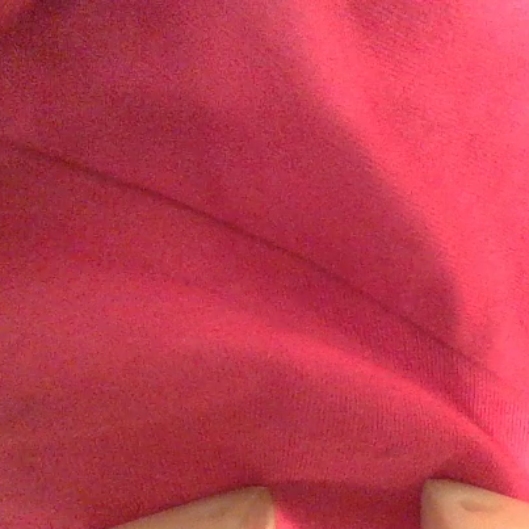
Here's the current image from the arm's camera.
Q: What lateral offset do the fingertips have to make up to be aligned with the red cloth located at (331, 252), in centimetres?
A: 0.2cm left.
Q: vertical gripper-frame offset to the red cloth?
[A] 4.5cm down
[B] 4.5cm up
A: B
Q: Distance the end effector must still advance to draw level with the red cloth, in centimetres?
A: 0.9cm.
